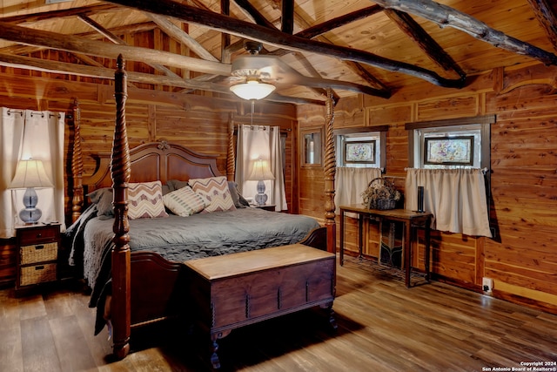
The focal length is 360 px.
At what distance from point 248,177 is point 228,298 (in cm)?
334

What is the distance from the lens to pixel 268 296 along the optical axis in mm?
2818

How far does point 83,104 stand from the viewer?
4.54 m

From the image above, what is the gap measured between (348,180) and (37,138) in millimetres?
4086

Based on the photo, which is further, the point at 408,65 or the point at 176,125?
the point at 176,125

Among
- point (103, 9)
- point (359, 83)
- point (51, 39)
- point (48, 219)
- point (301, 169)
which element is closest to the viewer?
point (51, 39)

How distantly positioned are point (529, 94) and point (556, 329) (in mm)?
2198

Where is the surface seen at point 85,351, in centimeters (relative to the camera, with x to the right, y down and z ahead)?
(-143, 123, 271)

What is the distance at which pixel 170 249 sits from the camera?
2973mm

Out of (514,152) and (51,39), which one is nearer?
(51,39)

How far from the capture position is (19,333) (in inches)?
118

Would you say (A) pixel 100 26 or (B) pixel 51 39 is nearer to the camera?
(B) pixel 51 39

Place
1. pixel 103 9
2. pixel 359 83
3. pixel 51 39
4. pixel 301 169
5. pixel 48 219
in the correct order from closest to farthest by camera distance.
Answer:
pixel 51 39 → pixel 103 9 → pixel 48 219 → pixel 359 83 → pixel 301 169

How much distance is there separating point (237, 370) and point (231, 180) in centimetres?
340

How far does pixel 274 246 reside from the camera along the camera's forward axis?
350 centimetres

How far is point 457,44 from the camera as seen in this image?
376cm

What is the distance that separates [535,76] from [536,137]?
1.96ft

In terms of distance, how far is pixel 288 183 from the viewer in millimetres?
6492

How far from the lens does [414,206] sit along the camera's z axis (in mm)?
4578

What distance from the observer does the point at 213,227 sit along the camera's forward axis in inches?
132

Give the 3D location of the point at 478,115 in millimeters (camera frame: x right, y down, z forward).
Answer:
(2202, -777, 4023)

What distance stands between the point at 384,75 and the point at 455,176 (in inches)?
63.2

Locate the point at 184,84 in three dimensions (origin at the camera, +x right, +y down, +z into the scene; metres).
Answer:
(-1.15, -1.24, 4.46)
